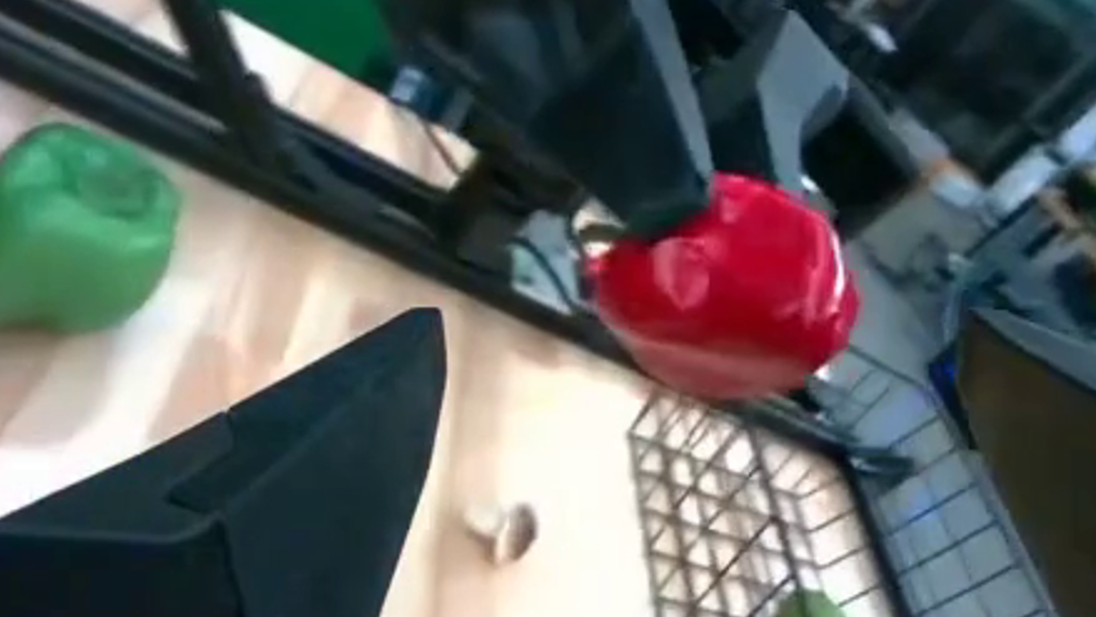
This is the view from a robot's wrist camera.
the red tomato-like toy at (x=730, y=298) span across ... 3 cm.
